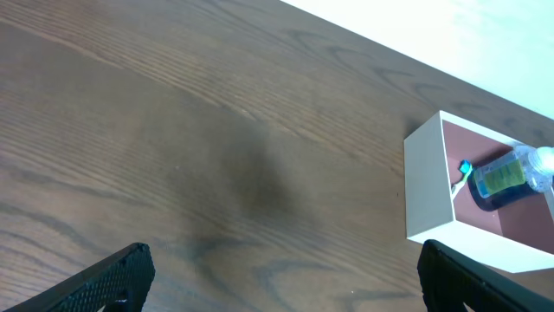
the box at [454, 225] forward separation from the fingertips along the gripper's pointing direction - 21.0 cm.
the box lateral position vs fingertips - 22.3 cm right.
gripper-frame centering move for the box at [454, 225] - 22.3 cm right, then 16.4 cm down.
